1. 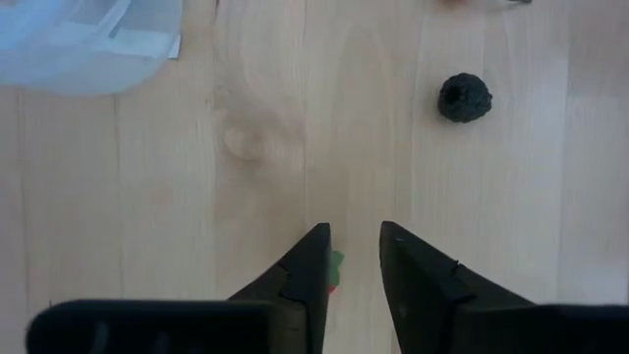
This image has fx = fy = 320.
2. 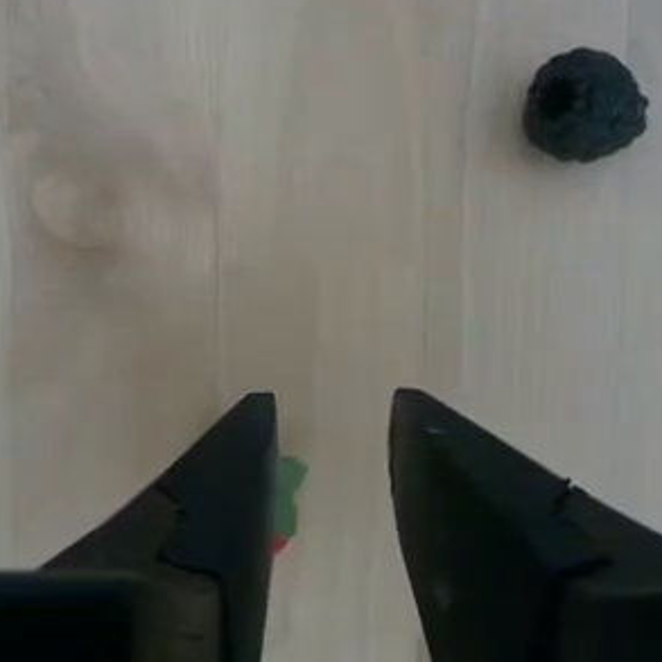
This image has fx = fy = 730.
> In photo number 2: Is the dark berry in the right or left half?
right
